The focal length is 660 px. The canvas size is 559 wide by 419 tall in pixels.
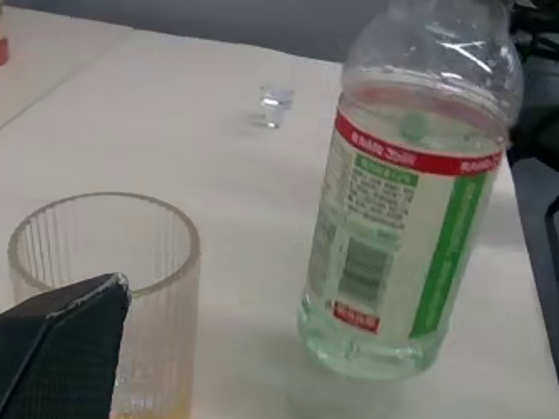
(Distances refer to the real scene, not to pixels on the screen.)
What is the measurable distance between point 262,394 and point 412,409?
2.80 inches

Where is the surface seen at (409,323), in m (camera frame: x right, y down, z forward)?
(0.051, 0.045, 0.257)

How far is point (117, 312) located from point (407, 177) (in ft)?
0.498

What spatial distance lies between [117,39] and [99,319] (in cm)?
64.5

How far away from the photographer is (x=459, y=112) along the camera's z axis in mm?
219

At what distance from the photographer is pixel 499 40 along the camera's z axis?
224 millimetres

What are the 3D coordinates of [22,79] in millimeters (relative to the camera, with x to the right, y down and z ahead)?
(-224, -113, 577)

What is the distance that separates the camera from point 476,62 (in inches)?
8.64

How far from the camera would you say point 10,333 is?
7.4 cm

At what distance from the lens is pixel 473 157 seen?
226mm

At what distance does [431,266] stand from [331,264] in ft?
0.127

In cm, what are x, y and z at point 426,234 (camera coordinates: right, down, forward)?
(5.3, 0.9, 23.7)

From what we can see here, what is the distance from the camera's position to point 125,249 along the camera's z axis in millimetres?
273

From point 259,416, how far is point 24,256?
127mm

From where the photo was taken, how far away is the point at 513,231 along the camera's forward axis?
445 millimetres

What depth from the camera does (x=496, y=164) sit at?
235 millimetres

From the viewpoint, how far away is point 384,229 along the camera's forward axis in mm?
239

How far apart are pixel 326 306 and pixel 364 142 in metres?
0.073
